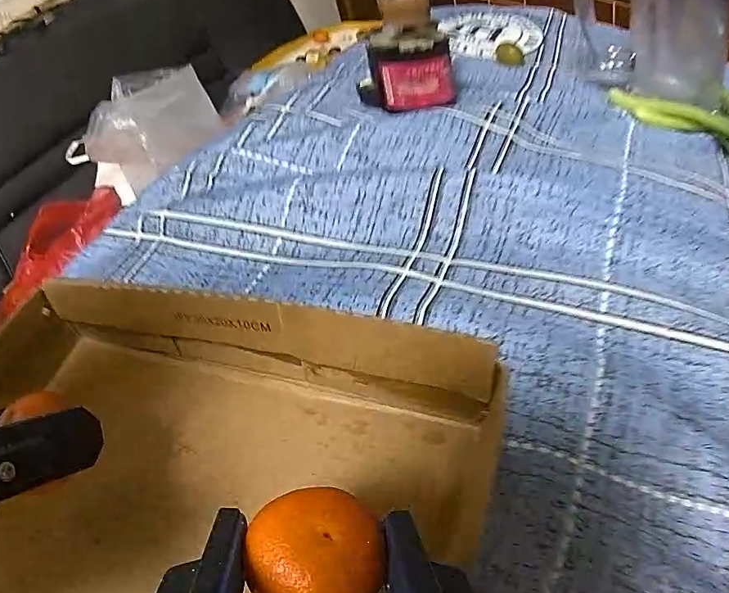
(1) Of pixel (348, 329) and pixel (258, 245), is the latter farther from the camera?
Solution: Yes.
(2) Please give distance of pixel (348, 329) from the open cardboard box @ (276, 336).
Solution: 29 mm.
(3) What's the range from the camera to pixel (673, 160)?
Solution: 269 mm.
